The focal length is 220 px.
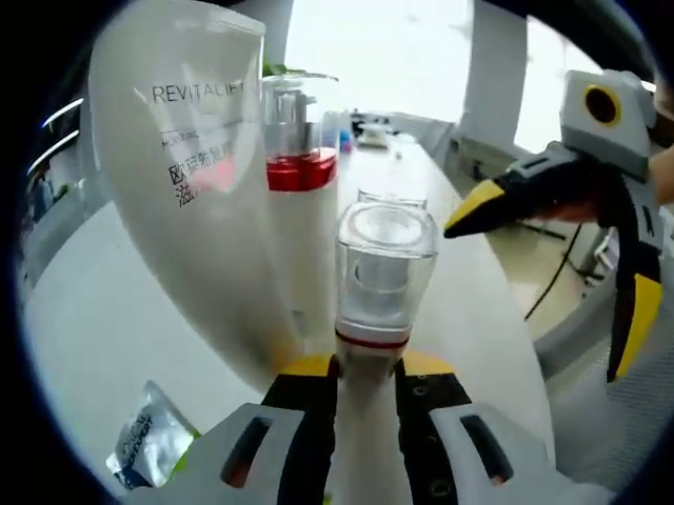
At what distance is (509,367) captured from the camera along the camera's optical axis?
0.458 ft

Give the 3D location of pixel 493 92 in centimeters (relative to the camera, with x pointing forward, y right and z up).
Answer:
(137.8, 128.0, 158.4)

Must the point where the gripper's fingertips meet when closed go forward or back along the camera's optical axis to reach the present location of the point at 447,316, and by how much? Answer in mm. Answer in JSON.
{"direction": "forward", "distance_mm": 60}

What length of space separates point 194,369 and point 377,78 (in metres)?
2.196

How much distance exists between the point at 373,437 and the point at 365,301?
103mm

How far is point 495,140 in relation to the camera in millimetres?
1692

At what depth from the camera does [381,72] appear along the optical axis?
4.777 feet

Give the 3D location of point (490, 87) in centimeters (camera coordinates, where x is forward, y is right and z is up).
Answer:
(135.9, 124.2, 161.4)

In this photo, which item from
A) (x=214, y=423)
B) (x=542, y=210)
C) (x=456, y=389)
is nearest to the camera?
(x=456, y=389)

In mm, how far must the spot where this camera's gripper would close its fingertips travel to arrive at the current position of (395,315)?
67

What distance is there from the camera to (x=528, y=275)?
4.616 ft

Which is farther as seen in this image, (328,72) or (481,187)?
(328,72)

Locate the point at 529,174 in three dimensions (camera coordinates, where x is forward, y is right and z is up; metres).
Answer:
(0.108, 0.113, 0.056)

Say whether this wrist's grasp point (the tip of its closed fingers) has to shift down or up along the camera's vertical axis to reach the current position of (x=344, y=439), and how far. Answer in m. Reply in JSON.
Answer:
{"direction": "down", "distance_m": 0.058}

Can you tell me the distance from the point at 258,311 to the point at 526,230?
108.21 inches

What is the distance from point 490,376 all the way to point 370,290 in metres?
0.149

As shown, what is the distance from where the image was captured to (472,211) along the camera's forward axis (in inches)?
4.69

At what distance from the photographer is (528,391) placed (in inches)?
4.67

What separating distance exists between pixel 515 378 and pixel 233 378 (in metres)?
0.219

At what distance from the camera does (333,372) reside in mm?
90

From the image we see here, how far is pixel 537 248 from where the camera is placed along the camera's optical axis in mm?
1722

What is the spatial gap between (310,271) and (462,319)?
149mm

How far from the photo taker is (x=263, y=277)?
0.213 ft

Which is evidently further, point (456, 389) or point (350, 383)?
point (350, 383)

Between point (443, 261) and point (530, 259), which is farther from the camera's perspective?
point (530, 259)

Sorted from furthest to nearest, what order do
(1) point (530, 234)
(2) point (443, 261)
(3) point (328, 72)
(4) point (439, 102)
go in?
(1) point (530, 234)
(4) point (439, 102)
(3) point (328, 72)
(2) point (443, 261)

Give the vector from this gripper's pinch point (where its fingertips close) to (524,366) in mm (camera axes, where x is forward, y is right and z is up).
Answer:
(14, 148, -44)
